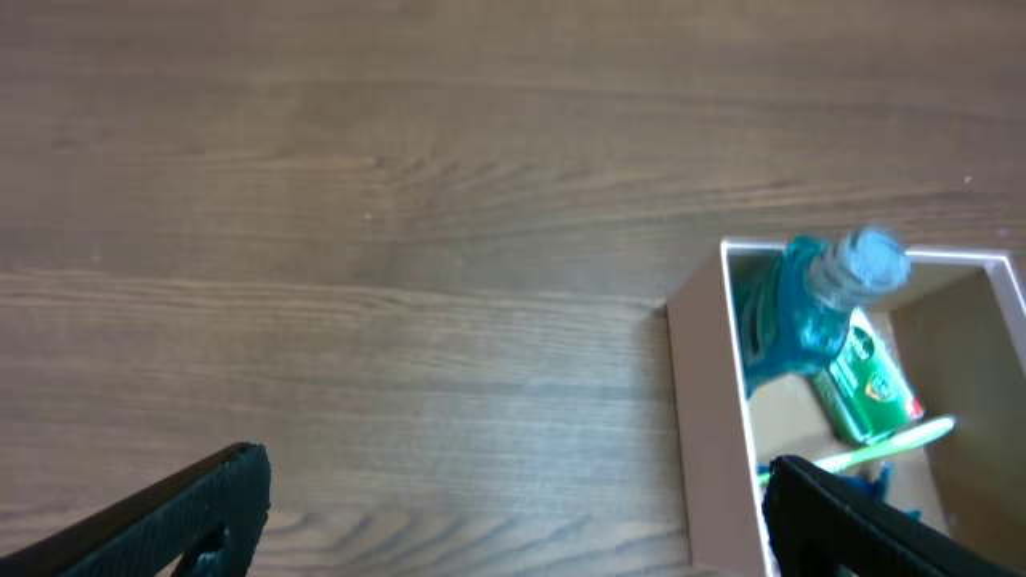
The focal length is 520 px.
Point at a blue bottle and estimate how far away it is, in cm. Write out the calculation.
Position in the image: (799, 294)
Endpoints: (783, 256), (842, 345)
Apparent size = sqrt((842 - 783)^2 + (345 - 256)^2) = 107 px
Physical size: about 5.5 cm
Distance from the camera = focal length * physical size / apparent size = 520 * 5.5 / 107 = 26.7 cm
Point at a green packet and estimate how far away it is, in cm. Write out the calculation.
Position in the image: (868, 395)
Endpoints: (821, 401), (893, 361)
Apparent size = sqrt((893 - 821)^2 + (401 - 361)^2) = 82 px
Physical size: about 5.8 cm
Distance from the camera = focal length * physical size / apparent size = 520 * 5.8 / 82 = 36.8 cm
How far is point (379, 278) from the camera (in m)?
0.404
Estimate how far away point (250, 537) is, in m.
0.090
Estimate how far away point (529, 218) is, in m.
0.432
